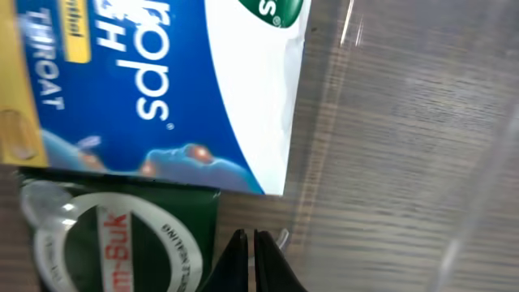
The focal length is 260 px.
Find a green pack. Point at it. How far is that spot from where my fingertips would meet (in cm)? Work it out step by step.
Where the fingertips would meet: at (256, 241), depth ≈ 9.5 cm
Green pack: at (123, 228), depth ≈ 8.1 cm
Ahead = object depth − fingertip depth = 8.1 − 9.5 = -1.4 cm
Right of the fingertips ≈ -4.1 cm
Down from the fingertips ≈ -0.9 cm
Straight-line distance = √(ahead² + right² + down²) = √((-1.4)² + (-4.1)² + (-0.9)²) = 4.4 cm
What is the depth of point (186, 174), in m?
0.074
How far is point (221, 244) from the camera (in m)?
0.125
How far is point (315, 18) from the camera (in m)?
0.094
